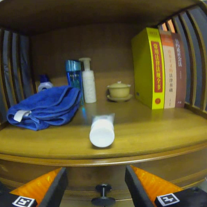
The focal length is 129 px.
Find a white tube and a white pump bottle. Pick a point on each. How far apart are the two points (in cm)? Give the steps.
White tube: pixel (102, 131), depth ≈ 18.3 cm
White pump bottle: pixel (88, 81), depth ≈ 47.4 cm
Difference across the image ≈ 18.8 cm
Depth difference = 47.4 - 18.3 = 29.1 cm
Total distance = sqrt(difference across the image^2 + depth difference^2) = sqrt(18.8^2 + 29.1^2) = 34.6 cm
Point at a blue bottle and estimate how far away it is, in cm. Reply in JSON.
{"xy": [73, 75], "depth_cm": 44.2}
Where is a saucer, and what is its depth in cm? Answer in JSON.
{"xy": [119, 99], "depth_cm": 45.2}
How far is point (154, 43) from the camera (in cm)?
26.7
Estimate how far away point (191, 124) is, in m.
0.231
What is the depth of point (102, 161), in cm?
17.5
